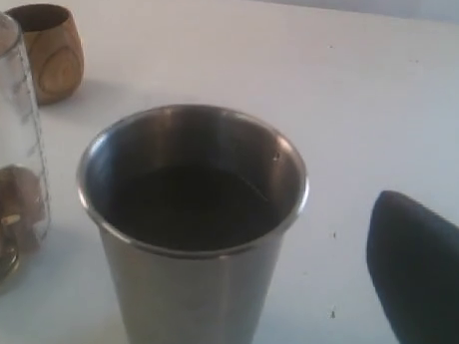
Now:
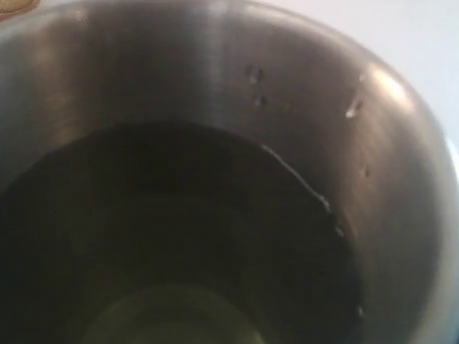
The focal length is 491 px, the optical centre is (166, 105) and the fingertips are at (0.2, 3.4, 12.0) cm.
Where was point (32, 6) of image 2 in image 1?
[73, 90]
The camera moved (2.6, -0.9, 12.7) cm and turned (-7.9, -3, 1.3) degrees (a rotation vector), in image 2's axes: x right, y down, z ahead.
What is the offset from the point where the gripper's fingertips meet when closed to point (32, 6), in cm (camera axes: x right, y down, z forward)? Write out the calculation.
In image 1: (73, 90)
Lens distortion: small
Without the rotation = (73, 90) rotated by (7.9, 3, -1.3) degrees = (97, 24)
Parallax in x = 97 - 32 = 65 px
Pixels from centre = 97 - 166 = -69 px
Depth = (focal length * move right - pixels from centre * move ahead) / parallax = (491 * 2.6 - (-69) * 12.7) / 65 = (1276.6 - (-876.3)) / 65 = 2152.9 / 65 = 33.1 cm
Right of the camera = (x - centre x) * depth / focal length = (32 - 166) * 33.1 / 491 = -9.0 cm
Down from the camera = (y - centre y) * depth / focal length = (6 - 105) * 33.1 / 491 = -6.7 cm
From the fingertips = (right, down, depth) - fingertips = (-9.0, -6.7, 33.1) - (0.2, 3.4, 12.0) = (-9.2, -10.1, 21.1) cm
Between the fingers? no
